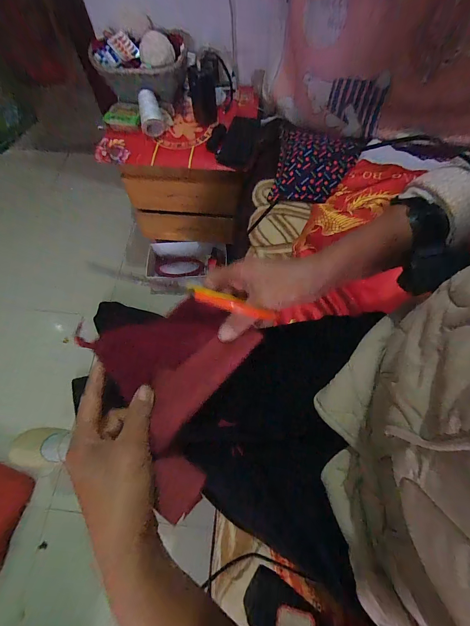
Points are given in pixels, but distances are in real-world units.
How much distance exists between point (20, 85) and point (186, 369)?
1742mm

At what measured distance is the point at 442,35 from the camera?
577mm

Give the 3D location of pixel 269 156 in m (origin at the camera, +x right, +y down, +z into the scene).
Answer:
(0.092, -0.423, 0.796)

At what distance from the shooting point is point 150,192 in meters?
0.900

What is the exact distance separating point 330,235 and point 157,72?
65.6 centimetres

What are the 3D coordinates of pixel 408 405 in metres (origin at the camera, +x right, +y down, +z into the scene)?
(0.108, 0.058, 0.185)

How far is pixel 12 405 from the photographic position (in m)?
1.027

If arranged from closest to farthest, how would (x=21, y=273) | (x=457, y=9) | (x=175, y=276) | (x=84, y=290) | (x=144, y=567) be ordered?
1. (x=144, y=567)
2. (x=457, y=9)
3. (x=175, y=276)
4. (x=21, y=273)
5. (x=84, y=290)

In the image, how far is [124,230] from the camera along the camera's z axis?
1713mm

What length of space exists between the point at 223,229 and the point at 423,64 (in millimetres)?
641

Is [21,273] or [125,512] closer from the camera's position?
[125,512]

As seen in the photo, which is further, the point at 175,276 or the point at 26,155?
the point at 26,155

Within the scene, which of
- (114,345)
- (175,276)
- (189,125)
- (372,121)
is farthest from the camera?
(175,276)

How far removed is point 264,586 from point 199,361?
0.614 feet

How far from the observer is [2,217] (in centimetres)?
152.3

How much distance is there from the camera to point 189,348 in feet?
1.043

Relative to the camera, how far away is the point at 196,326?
1.083 ft

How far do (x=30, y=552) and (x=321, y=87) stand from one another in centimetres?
135.9

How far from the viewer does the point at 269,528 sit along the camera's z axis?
379 mm

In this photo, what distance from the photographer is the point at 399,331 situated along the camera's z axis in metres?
0.316

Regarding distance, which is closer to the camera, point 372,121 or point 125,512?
point 125,512

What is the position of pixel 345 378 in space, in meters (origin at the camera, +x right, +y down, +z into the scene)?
(0.120, 0.071, 0.322)

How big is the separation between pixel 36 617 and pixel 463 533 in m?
1.039
